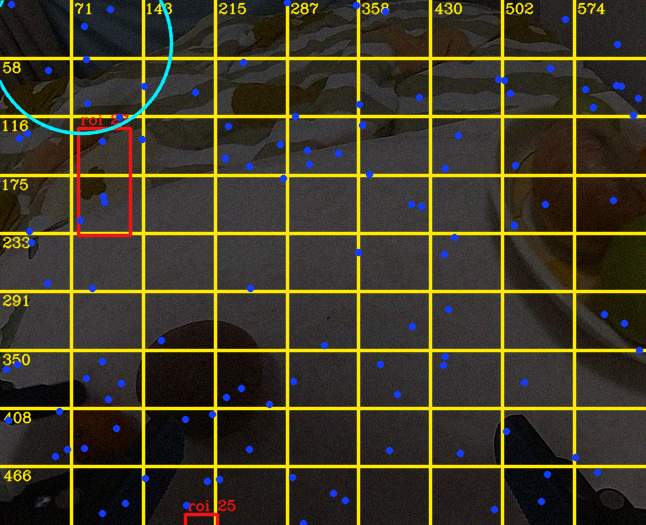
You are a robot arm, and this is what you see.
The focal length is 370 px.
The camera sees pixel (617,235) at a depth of 118 millimetres.
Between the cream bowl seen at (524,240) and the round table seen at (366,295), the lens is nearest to the cream bowl.
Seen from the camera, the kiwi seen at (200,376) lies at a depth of 136 millimetres.
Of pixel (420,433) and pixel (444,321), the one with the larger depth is pixel (444,321).
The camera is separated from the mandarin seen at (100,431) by 140 millimetres.
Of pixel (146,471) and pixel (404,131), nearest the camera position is pixel (146,471).
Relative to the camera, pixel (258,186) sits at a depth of 247 millimetres.
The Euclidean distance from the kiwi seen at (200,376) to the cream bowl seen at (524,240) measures 148 millimetres.
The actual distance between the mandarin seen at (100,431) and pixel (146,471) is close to 89 millimetres.
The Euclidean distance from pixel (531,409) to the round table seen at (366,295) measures 98 millimetres.
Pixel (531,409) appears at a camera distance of 137 millimetres.
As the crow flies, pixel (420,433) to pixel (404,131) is 502 millimetres.
